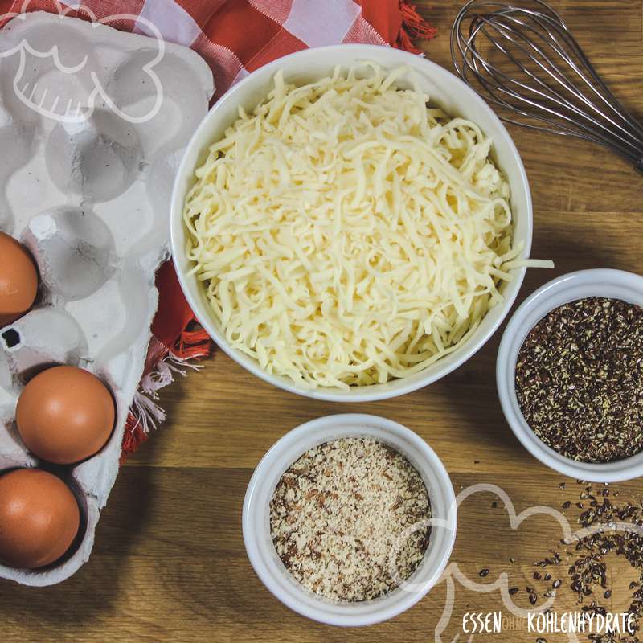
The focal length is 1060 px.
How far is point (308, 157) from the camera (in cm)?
45.4
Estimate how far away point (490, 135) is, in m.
0.47
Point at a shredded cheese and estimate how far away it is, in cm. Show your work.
Location: (348, 231)
Opposite edges: (187, 225), (547, 264)
Apparent size = sqrt((547 - 187)^2 + (264 - 225)^2) = 362 px
Physical size: about 15.6 cm
Depth = focal length * physical size / apparent size = 1060 * 15.6 / 362 = 45.7 cm
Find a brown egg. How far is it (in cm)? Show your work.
Location: (65, 415)
Opposite edges: (20, 432), (111, 396)
Apparent size = sqrt((111 - 20)^2 + (432 - 396)^2) = 98 px
Physical size: about 4.4 cm
Depth = focal length * physical size / apparent size = 1060 * 4.4 / 98 = 47.6 cm
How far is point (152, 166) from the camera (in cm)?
50.7
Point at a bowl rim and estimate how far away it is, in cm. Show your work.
Location: (353, 391)
Opposite edges: (301, 50), (382, 397)
Apparent size = sqrt((382 - 301)^2 + (397 - 50)^2) = 356 px
Physical size: about 15.6 cm
Depth = focal length * physical size / apparent size = 1060 * 15.6 / 356 = 46.4 cm
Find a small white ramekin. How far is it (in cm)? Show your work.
Location: (273, 561)
Opposite edges: (247, 553), (450, 484)
Apparent size = sqrt((450 - 247)^2 + (553 - 484)^2) = 214 px
Physical size: about 10.0 cm
Depth = focal length * physical size / apparent size = 1060 * 10.0 / 214 = 49.5 cm
